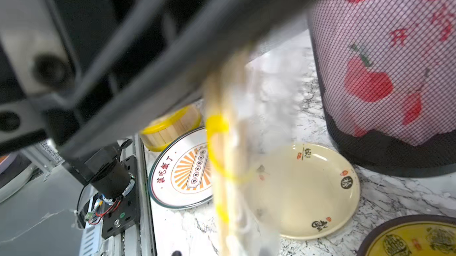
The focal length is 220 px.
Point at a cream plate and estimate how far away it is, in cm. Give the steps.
Location: (308, 184)
Opposite edges: (292, 145), (323, 236)
Size in pixels = sqrt((323 - 292)**2 + (236 - 145)**2) = 96 px
True size ~ 14.5 cm
Depth = focal length * true size / size in pixels = 220 * 14.5 / 96 = 33.2 cm
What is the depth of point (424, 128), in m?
0.241
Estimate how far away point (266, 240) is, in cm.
28.4
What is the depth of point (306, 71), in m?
0.564
